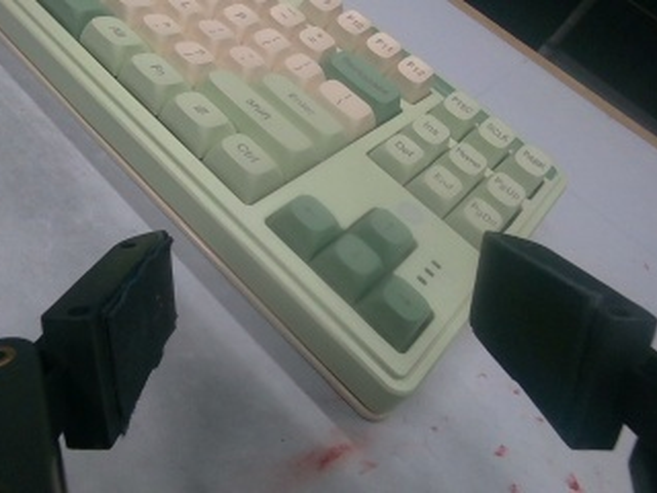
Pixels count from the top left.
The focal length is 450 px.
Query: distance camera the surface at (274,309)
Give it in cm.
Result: 13.8 centimeters.
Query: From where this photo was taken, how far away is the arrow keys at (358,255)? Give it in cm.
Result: 13.6 centimeters.
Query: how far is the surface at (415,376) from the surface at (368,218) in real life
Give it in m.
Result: 0.052 meters.
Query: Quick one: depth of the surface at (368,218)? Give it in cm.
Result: 15.0 centimeters.
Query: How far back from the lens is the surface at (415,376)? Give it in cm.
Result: 13.0 centimeters.
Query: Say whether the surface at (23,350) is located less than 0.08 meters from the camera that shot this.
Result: Yes.
